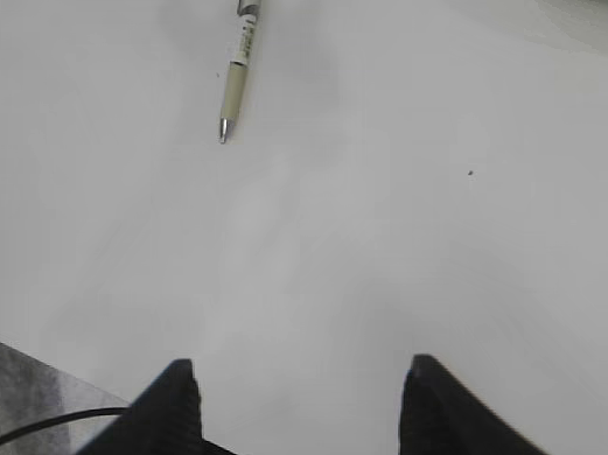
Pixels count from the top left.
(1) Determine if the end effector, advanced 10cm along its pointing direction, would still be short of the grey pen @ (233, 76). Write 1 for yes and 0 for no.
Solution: 1
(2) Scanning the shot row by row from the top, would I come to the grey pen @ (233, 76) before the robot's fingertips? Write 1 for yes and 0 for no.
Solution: 1
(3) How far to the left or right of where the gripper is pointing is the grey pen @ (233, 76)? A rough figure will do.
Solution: left by 4cm
